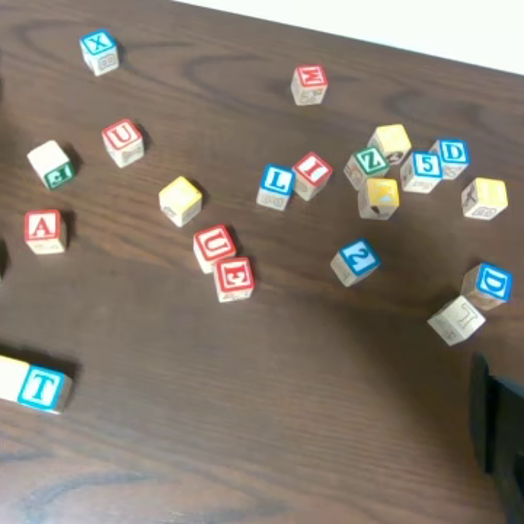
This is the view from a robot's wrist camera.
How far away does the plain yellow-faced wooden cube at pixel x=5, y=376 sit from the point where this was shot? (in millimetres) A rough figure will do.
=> 374
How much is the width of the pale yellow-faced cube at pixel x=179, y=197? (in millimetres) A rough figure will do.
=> 39
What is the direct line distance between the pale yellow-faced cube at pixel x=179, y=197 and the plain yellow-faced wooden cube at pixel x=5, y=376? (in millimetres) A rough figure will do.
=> 214
